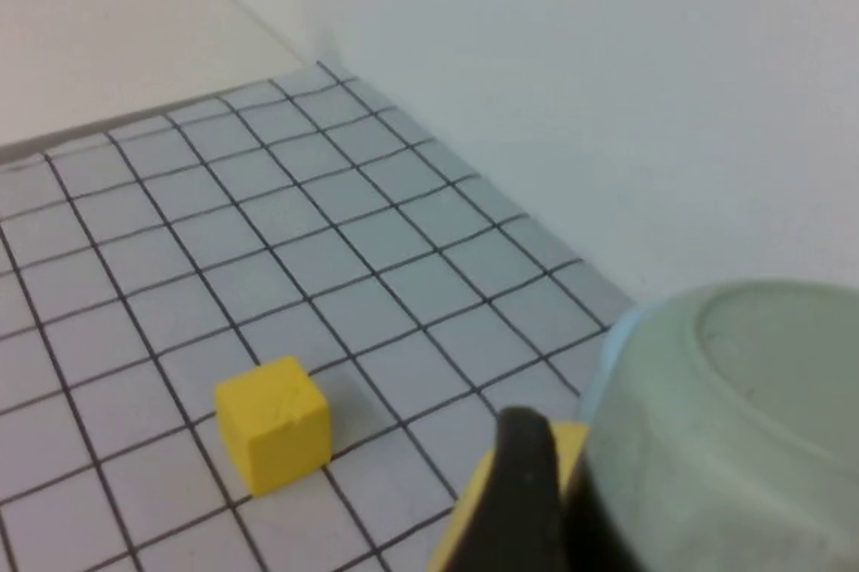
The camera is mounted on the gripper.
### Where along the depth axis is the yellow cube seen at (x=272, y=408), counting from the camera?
361 mm

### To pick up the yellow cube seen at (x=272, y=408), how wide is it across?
45 mm

